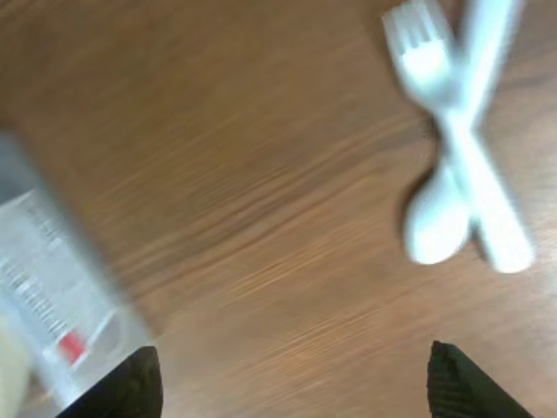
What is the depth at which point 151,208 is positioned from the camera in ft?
0.957

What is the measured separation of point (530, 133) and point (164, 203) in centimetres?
20.7

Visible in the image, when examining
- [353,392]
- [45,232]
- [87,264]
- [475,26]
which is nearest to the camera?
[475,26]

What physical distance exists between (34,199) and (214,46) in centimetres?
13.0

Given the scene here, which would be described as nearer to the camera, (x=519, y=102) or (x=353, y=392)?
(x=519, y=102)

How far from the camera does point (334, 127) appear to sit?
0.883 feet

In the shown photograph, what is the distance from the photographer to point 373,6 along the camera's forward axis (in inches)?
9.79

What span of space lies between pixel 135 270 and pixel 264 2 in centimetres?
17.4

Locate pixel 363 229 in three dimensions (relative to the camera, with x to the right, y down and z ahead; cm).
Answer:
(4.9, 1.2, 28.6)

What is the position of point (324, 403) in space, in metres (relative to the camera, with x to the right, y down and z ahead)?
(0.030, 0.126, 0.324)

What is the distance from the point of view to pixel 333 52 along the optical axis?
257mm

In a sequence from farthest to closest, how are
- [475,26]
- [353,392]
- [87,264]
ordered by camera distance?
[353,392]
[87,264]
[475,26]

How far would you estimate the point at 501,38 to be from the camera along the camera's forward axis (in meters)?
0.246

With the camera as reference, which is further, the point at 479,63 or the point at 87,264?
the point at 87,264

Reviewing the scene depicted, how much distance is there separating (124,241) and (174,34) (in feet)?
0.410

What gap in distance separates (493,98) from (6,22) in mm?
265

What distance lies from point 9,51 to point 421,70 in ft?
0.733

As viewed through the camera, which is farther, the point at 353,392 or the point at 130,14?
the point at 353,392

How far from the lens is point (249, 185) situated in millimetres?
283

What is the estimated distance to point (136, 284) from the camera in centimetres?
30.8

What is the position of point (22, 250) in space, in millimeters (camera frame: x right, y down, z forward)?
(-124, 20, 241)

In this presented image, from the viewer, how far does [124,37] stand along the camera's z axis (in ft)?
0.862

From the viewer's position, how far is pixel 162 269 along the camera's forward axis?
303mm
